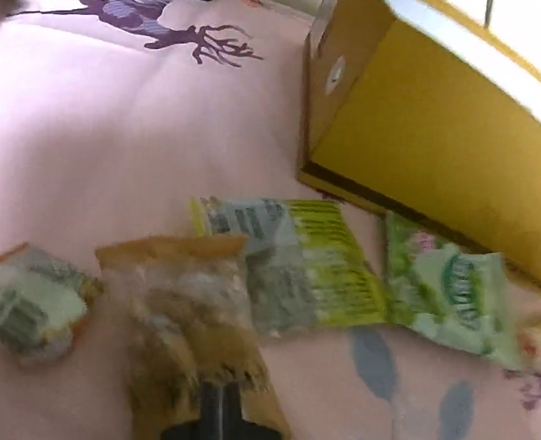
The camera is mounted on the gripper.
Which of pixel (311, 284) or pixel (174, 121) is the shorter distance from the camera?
Pixel (311, 284)
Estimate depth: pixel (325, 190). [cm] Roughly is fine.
25 centimeters
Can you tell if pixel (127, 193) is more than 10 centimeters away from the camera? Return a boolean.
True
